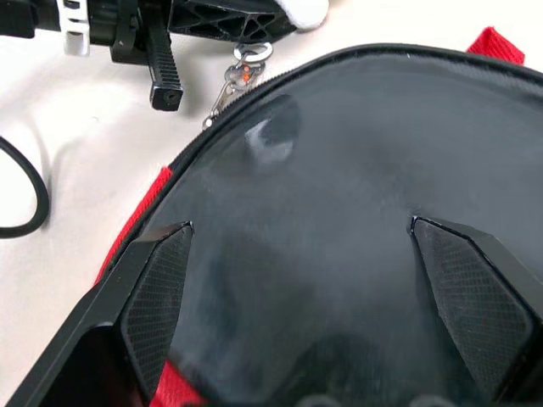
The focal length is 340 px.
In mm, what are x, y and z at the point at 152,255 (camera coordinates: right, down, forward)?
(-25, 11, 74)

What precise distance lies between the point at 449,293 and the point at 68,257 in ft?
0.567

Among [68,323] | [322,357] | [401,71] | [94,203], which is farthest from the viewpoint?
[94,203]

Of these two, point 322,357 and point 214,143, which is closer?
point 322,357

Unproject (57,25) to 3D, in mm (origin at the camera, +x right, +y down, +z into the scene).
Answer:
(-97, -84, 154)

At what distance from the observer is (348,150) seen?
0.124 m

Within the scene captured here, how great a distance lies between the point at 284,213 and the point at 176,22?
0.404 ft

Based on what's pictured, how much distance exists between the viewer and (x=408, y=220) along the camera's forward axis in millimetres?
107

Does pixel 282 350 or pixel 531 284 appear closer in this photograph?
pixel 531 284

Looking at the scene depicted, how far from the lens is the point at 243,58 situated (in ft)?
0.649

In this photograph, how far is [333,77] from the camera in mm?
140

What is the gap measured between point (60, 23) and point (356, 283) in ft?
0.558

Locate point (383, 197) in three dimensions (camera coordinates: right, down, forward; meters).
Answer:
(0.039, -0.002, 0.113)

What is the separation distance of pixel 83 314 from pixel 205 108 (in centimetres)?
15.6

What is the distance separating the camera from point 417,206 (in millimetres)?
109

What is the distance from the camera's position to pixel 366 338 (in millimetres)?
92

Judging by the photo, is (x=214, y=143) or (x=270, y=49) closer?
(x=214, y=143)

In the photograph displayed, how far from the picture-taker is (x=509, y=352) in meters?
0.062

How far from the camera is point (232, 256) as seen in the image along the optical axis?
0.114 metres

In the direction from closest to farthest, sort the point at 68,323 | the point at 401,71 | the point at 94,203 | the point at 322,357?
the point at 68,323
the point at 322,357
the point at 401,71
the point at 94,203

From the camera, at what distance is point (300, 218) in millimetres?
116

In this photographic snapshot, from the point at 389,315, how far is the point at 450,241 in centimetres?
2.7
